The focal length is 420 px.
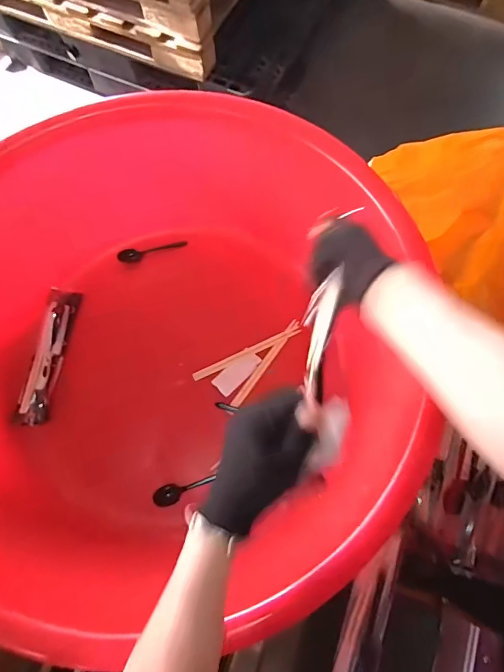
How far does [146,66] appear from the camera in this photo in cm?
163.2

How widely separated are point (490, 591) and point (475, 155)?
668 mm

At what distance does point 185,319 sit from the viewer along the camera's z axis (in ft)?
2.66

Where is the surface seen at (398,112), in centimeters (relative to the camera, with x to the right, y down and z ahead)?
(83.4, -126.8, 236.7)

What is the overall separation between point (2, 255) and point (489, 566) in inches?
35.41

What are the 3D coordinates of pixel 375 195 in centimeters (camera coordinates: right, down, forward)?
(16.0, -18.3, 54.2)

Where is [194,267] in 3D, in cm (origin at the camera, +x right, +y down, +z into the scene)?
(-11.3, -13.4, 81.6)

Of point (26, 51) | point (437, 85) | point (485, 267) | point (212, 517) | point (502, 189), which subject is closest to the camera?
point (212, 517)

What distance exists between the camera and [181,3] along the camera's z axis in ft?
4.20

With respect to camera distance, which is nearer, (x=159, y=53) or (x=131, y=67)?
(x=159, y=53)

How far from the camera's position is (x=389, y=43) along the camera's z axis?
85.92 inches

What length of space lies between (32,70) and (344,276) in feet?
7.65

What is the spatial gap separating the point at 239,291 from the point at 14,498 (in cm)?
51.0

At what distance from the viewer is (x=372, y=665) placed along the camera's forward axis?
49.6 cm

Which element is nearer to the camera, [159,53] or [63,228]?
[63,228]

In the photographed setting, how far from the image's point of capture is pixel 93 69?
69.13 inches

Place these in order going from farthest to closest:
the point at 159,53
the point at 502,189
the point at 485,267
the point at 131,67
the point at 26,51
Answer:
the point at 26,51 → the point at 131,67 → the point at 159,53 → the point at 485,267 → the point at 502,189

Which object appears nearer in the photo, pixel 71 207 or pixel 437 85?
pixel 71 207

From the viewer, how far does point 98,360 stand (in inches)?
28.59

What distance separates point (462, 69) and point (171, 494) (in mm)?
2404

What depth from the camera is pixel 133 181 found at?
753 millimetres

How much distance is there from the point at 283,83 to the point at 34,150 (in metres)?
1.59

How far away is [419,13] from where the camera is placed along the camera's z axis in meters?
2.03
